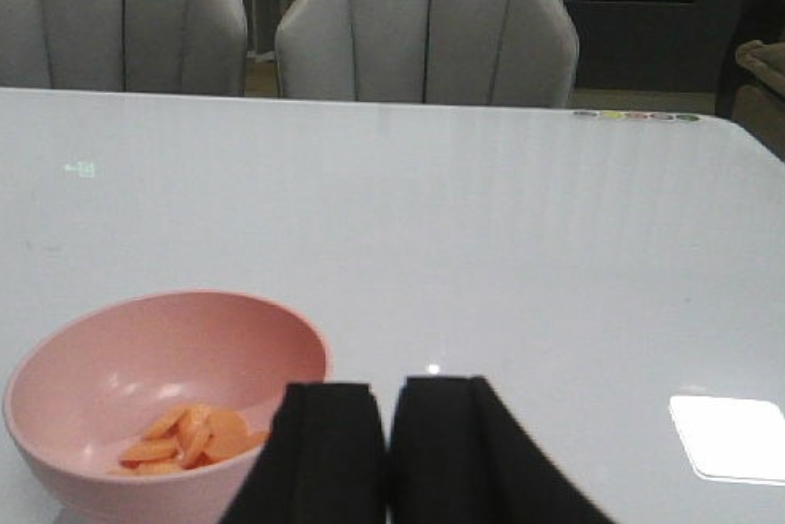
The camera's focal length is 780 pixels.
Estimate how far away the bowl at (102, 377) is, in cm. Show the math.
Physical span ≈ 12.5 cm
Opposite edges: (69, 507), (232, 292)
Span in pixels = √((232 − 69)² + (507 − 292)²) = 270 px
Depth = focal length × physical span / span in pixels = 780 × 12.5 / 270 = 36.1 cm
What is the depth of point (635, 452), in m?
0.388
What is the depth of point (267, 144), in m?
0.781
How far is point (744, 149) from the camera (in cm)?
81.1
